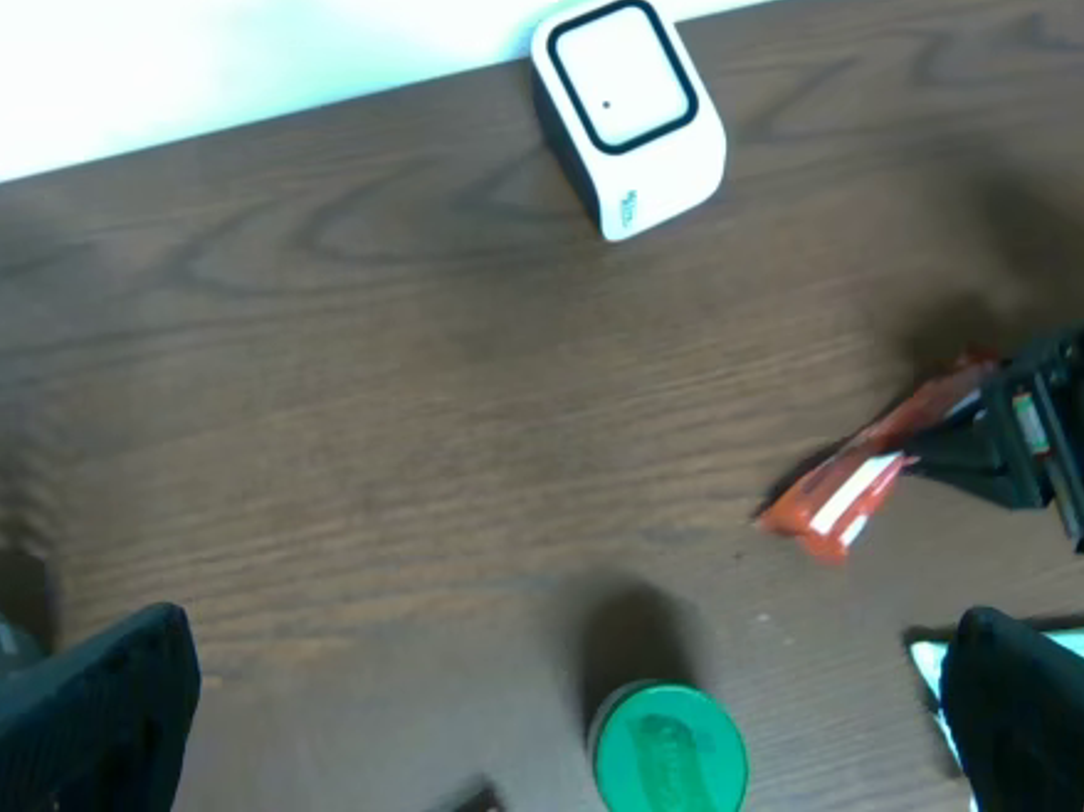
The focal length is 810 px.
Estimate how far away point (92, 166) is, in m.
0.538
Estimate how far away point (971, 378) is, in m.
0.472
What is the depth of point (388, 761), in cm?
41.6
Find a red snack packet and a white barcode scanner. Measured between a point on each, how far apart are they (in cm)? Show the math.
Red snack packet: at (830, 502), depth: about 44.6 cm
White barcode scanner: at (633, 124), depth: about 47.3 cm
Offset across the image: about 24.4 cm
Depth offset = 47.3 - 44.6 = 2.7 cm
Distance = sqrt(offset across the image^2 + depth offset^2) = sqrt(24.4^2 + 2.7^2) = 24.5 cm
